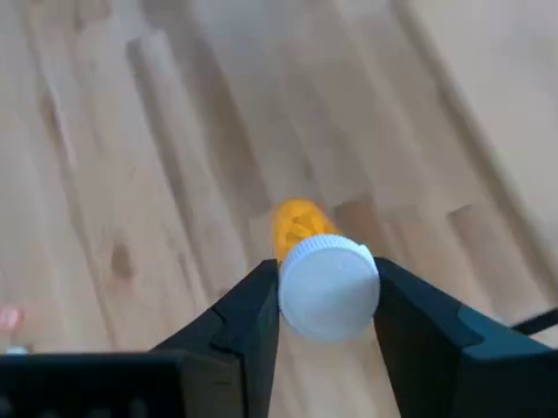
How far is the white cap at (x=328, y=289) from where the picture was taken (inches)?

approximately 3.6 inches

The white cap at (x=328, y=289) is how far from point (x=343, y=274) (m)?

approximately 0.005 meters

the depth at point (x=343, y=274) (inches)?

approximately 3.6 inches

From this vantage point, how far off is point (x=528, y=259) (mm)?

approximately 315 millimeters

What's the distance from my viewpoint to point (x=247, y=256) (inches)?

approximately 13.4 inches

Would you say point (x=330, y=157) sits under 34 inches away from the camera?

yes

